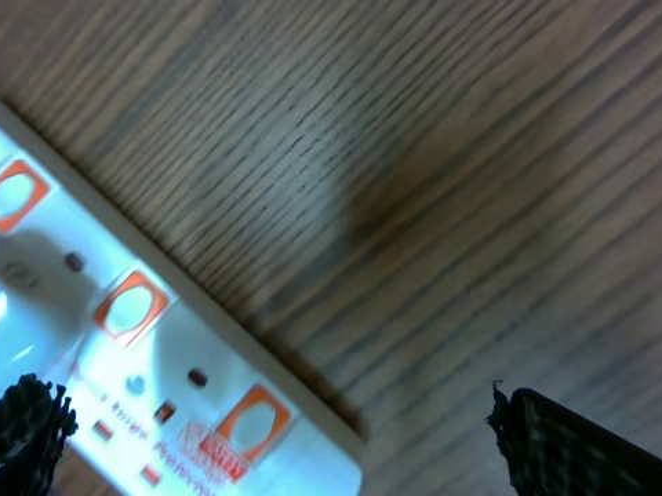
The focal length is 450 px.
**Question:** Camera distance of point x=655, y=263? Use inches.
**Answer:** about 5.8 inches

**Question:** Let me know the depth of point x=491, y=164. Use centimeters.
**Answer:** about 14.7 centimeters

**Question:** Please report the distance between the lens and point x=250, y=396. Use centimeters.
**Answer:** about 14.2 centimeters

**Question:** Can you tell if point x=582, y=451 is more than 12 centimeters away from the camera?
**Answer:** no

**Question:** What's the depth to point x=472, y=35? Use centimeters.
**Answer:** about 14.2 centimeters

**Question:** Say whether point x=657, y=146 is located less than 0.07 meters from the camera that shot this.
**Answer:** no

